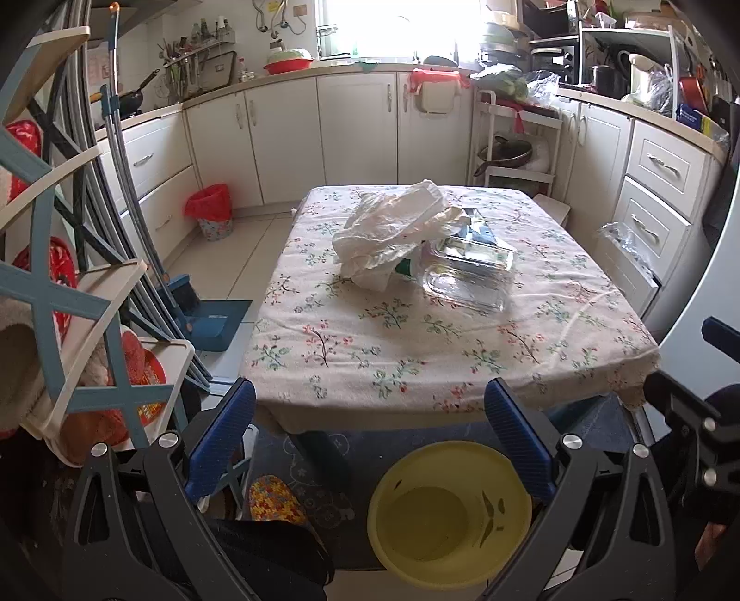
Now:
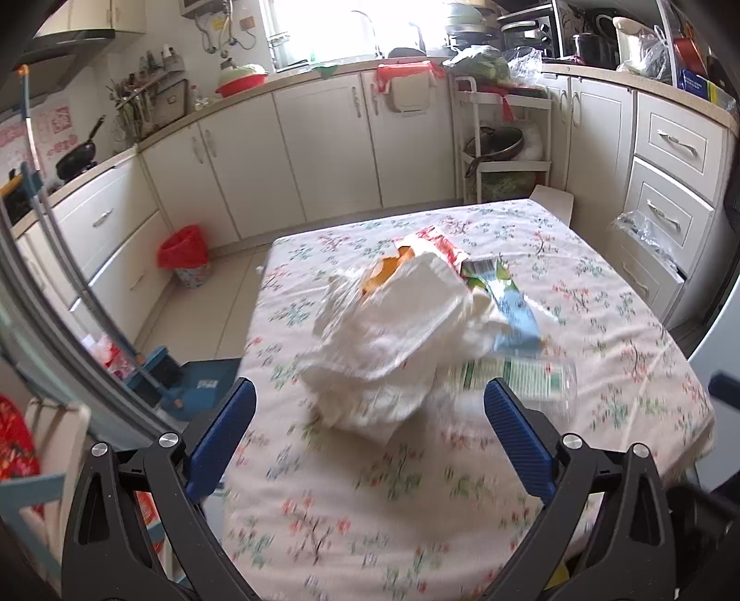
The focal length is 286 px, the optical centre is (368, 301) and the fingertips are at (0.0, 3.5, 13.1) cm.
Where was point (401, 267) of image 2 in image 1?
[409, 189]
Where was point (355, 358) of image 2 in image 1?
[374, 232]
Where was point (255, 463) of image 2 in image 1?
[287, 303]
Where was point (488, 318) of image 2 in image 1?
[459, 216]
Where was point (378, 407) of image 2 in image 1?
[385, 255]
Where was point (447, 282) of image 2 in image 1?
[436, 197]
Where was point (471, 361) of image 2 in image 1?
[446, 240]
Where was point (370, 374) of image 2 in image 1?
[381, 240]
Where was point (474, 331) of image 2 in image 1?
[450, 224]
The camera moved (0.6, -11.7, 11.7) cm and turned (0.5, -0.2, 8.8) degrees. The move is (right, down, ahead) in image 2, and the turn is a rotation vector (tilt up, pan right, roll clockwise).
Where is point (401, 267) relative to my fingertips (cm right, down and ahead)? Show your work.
In image 1: (409, 189)
Lens distortion: too large to triangulate
Estimated depth ≈ 21.8 cm
Right of the camera = (x - centre x) × depth / focal length = (401 - 368) × 21.8 / 286 = 2.5 cm
Down from the camera = (y - centre y) × depth / focal length = (267 - 301) × 21.8 / 286 = -2.6 cm
From the fingertips = (right, down, depth) - fingertips = (2.5, -2.6, 21.8) - (0.0, 3.5, 13.1) = (2.5, -6.1, 8.7) cm
Would the fingertips close on that exact spot? no
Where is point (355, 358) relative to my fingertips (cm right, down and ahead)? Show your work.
In image 1: (374, 232)
Lens distortion: small
Corrected for the turn = (374, 232) rotated by (-0.5, 0.2, -8.8) degrees = (365, 234)
Parallax in y = 234 - 358 = -124 px
Pixels from centre = 234 - 301 = -67 px
Depth = (focal length × move down - pixels from centre × move ahead) / parallax = (286 × (-11.7) - (-67) × 11.7) / (-124) = (-3346.2 - (-783.9)) / (-124) = -2562.3 / (-124) = 20.7 cm
Right of the camera = (x - centre x) × depth / focal length = (355 - 368) × 20.7 / 286 = -0.9 cm
Down from the camera = (y - centre y) × depth / focal length = (358 - 301) × 20.7 / 286 = 4.1 cm
From the fingertips = (right, down, depth) - fingertips = (-0.9, 4.1, 20.7) - (0.0, 3.5, 13.1) = (-0.9, 0.6, 7.6) cm
Would the fingertips close on that exact spot? no
